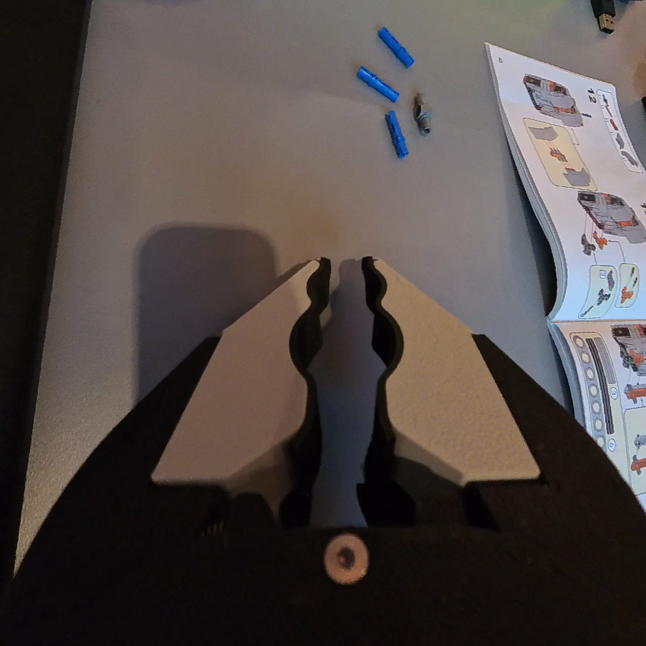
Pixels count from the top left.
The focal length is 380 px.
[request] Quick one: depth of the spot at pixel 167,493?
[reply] around 6.7 centimetres
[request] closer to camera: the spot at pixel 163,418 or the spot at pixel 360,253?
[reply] the spot at pixel 163,418
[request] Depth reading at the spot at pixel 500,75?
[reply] around 21.8 centimetres
